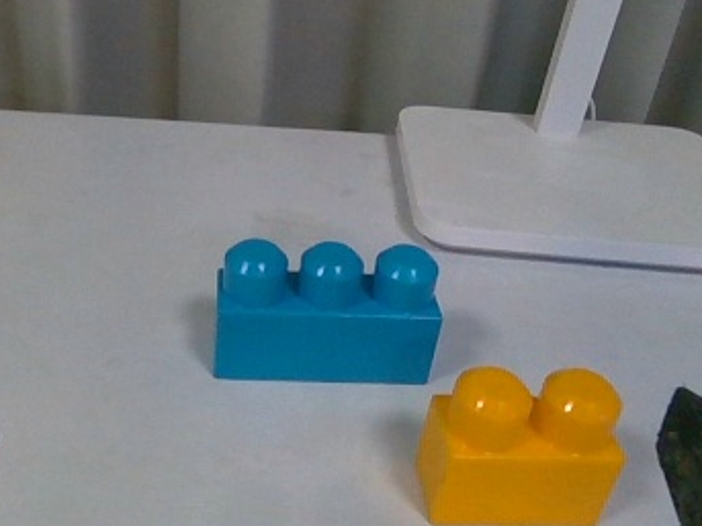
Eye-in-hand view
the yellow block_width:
2.7 inches.
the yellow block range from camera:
11.1 inches.
